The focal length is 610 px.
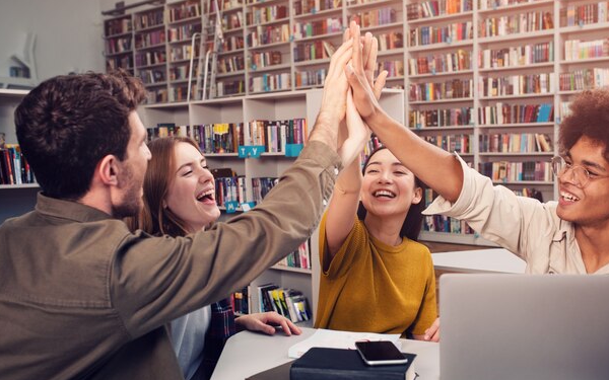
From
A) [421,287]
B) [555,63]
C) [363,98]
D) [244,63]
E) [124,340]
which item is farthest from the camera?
[244,63]

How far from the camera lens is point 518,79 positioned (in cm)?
669

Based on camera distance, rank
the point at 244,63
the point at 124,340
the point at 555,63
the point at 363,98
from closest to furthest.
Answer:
the point at 124,340, the point at 363,98, the point at 555,63, the point at 244,63

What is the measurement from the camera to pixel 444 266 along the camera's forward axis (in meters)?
2.39

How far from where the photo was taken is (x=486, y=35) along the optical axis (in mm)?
6876

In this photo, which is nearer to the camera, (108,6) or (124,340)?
(124,340)

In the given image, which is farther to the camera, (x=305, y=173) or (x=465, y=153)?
(x=465, y=153)

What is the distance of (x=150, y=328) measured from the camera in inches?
41.0

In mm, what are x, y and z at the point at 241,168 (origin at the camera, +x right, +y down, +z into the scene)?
(-496, -167, 4782)

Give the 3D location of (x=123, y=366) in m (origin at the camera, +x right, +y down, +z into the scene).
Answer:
(-0.34, 0.33, 1.15)

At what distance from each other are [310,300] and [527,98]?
4.19 metres

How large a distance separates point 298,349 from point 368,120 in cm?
61

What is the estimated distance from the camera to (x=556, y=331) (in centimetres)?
97

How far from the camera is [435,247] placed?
679 cm

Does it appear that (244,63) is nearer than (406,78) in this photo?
No

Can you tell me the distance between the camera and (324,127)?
1.34 metres

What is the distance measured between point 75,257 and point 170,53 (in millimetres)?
8987

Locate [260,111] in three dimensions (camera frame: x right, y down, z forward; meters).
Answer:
(-0.32, -0.57, 4.46)

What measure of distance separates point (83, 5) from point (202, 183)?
9140 millimetres

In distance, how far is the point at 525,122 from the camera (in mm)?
6671

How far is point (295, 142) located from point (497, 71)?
3849 mm

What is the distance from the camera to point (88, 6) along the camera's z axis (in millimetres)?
10274

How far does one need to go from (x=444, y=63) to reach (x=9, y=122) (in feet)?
15.7
